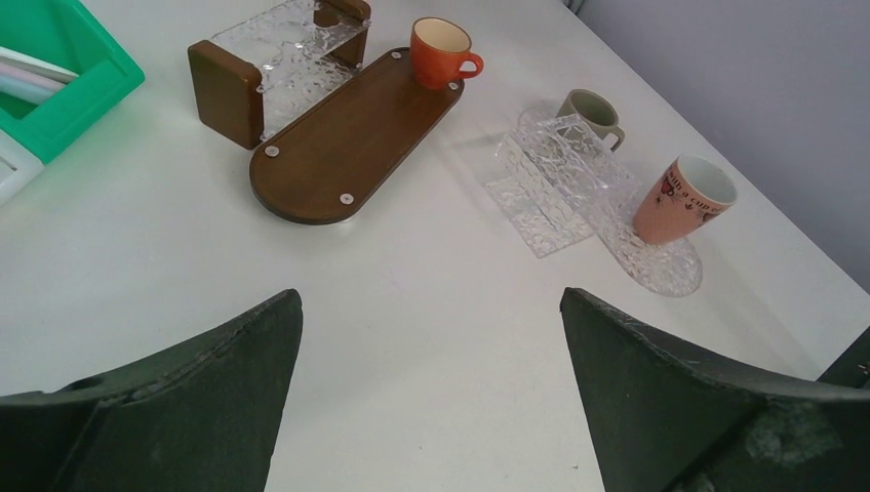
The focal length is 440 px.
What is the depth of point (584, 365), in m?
0.129
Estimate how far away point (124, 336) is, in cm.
28.6
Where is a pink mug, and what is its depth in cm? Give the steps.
Location: (684, 197)
Edges: (658, 181), (702, 225)
Size in pixels = sqrt((702 - 658)^2 + (225 - 181)^2) = 62 px
Physical size: about 6.1 cm
Depth = focal length * physical size / size in pixels = 440 * 6.1 / 62 = 43.3 cm
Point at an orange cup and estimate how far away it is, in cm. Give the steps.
Location: (439, 51)
Edges: (412, 61), (470, 39)
Size in pixels = sqrt((470 - 412)^2 + (61 - 39)^2) = 62 px
Physical size: about 6.8 cm
Depth = focal length * physical size / size in pixels = 440 * 6.8 / 62 = 48.3 cm
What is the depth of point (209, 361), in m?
0.089
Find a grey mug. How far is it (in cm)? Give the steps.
Location: (591, 107)
Edges: (567, 98), (624, 134)
Size in pixels = sqrt((624 - 567)^2 + (134 - 98)^2) = 67 px
Physical size: about 7.9 cm
Depth = focal length * physical size / size in pixels = 440 * 7.9 / 67 = 51.9 cm
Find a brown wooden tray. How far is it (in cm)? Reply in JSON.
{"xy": [340, 139], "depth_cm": 40.8}
